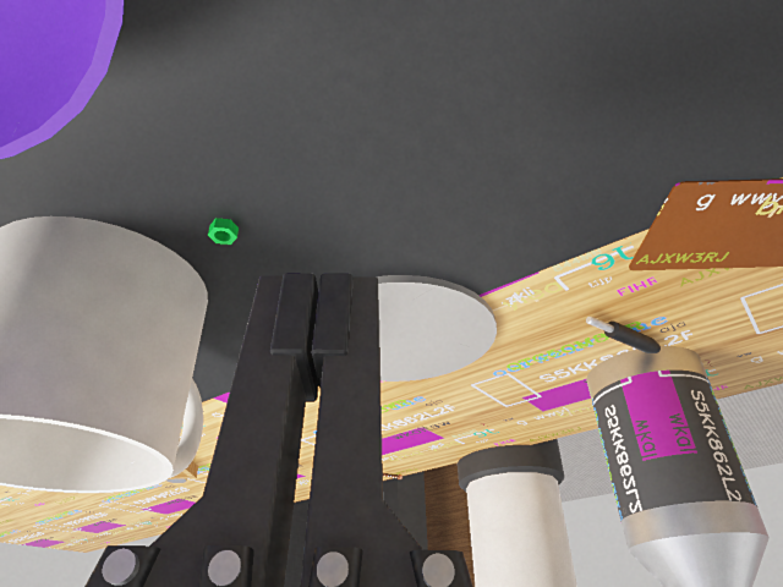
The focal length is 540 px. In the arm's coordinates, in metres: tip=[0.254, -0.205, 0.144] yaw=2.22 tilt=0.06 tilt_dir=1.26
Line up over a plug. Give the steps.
Plug: at (627, 335)
Going straight down, the gripper lands at: (336, 89)
Offset right in the image ≈ 0.138 m
Offset up in the image ≈ -0.142 m
Image right, in the arm's axes = (cos(yaw), sin(yaw)) = (cos(2.22), sin(2.22)) = (-0.605, 0.797)
Image up, in the arm's axes = (-sin(yaw), cos(yaw)) = (-0.797, -0.605)
Move = offset right · image right + offset up · image up = 0.138 · (-0.605, 0.797) + (-0.142) · (-0.797, -0.605) = (0.030, 0.196) m
New position = tip + move = (0.254, -0.205) + (0.030, 0.196) = (0.284, -0.009) m
Length of the move = √(0.030² + 0.196²) = 0.198 m
Lined up already (within 0.02 m)? 0.198 ≥ 0.02, so no
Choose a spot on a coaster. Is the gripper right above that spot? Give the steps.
Coaster: at (430, 327)
Going straight down, the gripper lands at: (336, 89)
Offset right in the image ≈ 0.036 m
Offset up in the image ≈ -0.135 m
Image right, in the arm's axes = (cos(yaw), sin(yaw)) = (cos(2.22), sin(2.22)) = (-0.605, 0.797)
Image up, in the arm's axes = (-sin(yaw), cos(yaw)) = (-0.797, -0.605)
Move = offset right · image right + offset up · image up = 0.036 · (-0.605, 0.797) + (-0.135) · (-0.797, -0.605) = (0.086, 0.110) m
New position = tip + move = (0.254, -0.205) + (0.086, 0.110) = (0.340, -0.095) m
Length of the move = √(0.086² + 0.110²) = 0.140 m
Lined up (within 0.02 m)? 0.140 ≥ 0.02, so no
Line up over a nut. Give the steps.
Nut: at (223, 231)
Going straight down, the gripper lands at: (336, 89)
Offset right in the image ≈ -0.051 m
Offset up in the image ≈ -0.064 m
Image right, in the arm's axes = (cos(yaw), sin(yaw)) = (cos(2.22), sin(2.22)) = (-0.605, 0.797)
Image up, in the arm's axes = (-sin(yaw), cos(yaw)) = (-0.797, -0.605)
Move = offset right · image right + offset up · image up = -0.051 · (-0.605, 0.797) + (-0.064) · (-0.797, -0.605) = (0.082, -0.002) m
New position = tip + move = (0.254, -0.205) + (0.082, -0.002) = (0.336, -0.207) m
Length of the move = √(0.082² + (-0.002)²) = 0.082 m
Lined up already (within 0.02 m)? 0.082 ≥ 0.02, so no
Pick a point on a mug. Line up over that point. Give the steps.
Mug: at (96, 357)
Going straight down, the gripper lands at: (336, 89)
Offset right in the image ≈ -0.086 m
Offset up in the image ≈ -0.064 m
Image right, in the arm's axes = (cos(yaw), sin(yaw)) = (cos(2.22), sin(2.22)) = (-0.605, 0.797)
Image up, in the arm's axes = (-sin(yaw), cos(yaw)) = (-0.797, -0.605)
Move = offset right · image right + offset up · image up = -0.086 · (-0.605, 0.797) + (-0.064) · (-0.797, -0.605) = (0.103, -0.030) m
New position = tip + move = (0.254, -0.205) + (0.103, -0.030) = (0.357, -0.235) m
Length of the move = √(0.103² + (-0.030)²) = 0.107 m
Lined up already (within 0.02 m)? 0.107 ≥ 0.02, so no
